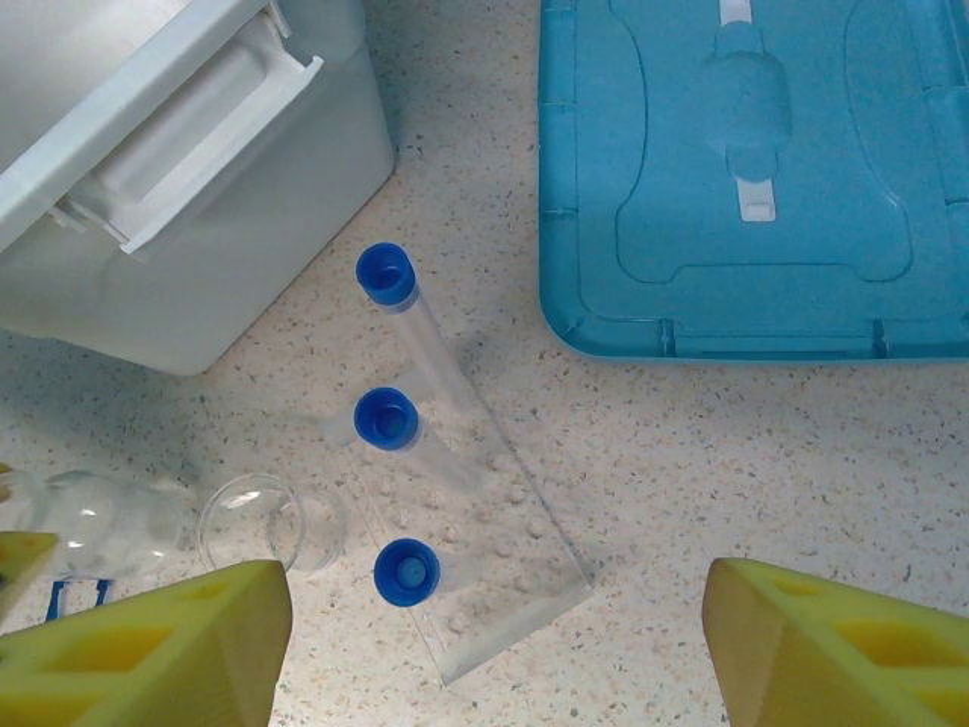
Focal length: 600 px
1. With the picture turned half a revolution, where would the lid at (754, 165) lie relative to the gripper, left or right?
Left.
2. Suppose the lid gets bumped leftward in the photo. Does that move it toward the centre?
Yes.
